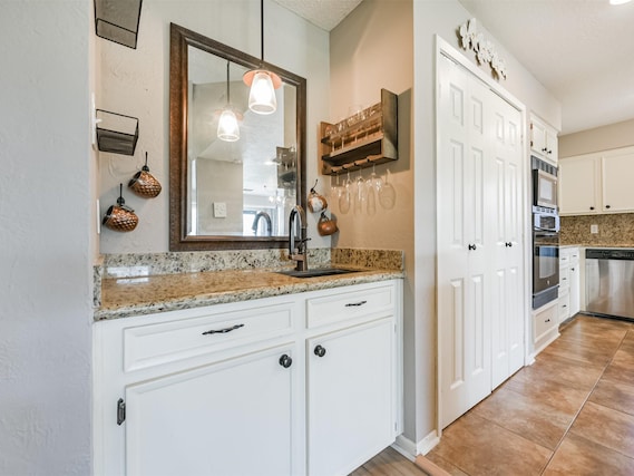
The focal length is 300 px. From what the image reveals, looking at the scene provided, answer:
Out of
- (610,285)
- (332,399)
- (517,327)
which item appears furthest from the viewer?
(610,285)

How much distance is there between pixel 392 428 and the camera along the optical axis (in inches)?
57.6

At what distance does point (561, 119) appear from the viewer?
337 centimetres

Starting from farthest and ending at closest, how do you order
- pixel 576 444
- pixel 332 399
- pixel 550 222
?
1. pixel 550 222
2. pixel 576 444
3. pixel 332 399

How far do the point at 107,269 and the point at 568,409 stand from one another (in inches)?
104

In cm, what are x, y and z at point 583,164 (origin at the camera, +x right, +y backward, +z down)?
(371, -397, -102)

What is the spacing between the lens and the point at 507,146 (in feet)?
7.06

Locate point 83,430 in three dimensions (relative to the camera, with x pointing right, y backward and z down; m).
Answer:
(-0.56, -0.75, 0.46)

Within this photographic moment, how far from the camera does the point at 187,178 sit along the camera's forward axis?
1.51m

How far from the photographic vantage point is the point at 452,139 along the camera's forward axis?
65.5 inches

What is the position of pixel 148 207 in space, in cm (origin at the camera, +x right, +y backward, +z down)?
(-77, -141, -14)

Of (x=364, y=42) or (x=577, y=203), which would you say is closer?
(x=364, y=42)

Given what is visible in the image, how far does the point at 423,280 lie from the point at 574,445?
1.16m

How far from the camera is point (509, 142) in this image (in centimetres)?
218

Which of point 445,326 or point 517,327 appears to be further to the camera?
point 517,327

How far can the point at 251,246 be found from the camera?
1.70 metres

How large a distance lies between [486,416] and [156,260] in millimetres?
2041

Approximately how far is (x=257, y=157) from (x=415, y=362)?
1396 mm

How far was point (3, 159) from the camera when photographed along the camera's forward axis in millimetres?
678

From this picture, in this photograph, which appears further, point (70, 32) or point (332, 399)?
point (332, 399)

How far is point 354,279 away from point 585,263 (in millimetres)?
4154

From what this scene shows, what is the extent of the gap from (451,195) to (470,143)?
16.4 inches

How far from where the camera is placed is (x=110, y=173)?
1335 millimetres
